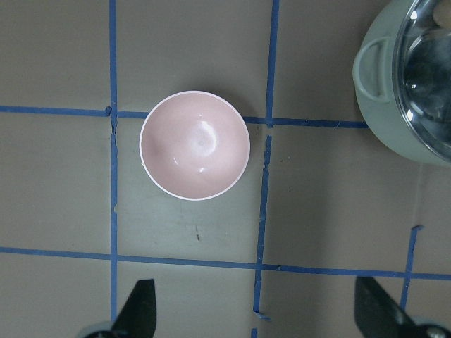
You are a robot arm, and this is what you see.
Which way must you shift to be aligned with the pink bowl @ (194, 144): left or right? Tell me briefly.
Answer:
With respect to the fingers, the pink bowl @ (194, 144) is located on the left.
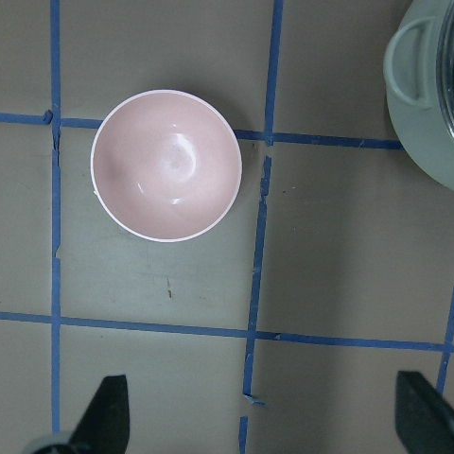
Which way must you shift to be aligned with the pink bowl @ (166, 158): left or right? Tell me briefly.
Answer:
With respect to the fingers, the pink bowl @ (166, 158) is located on the left.
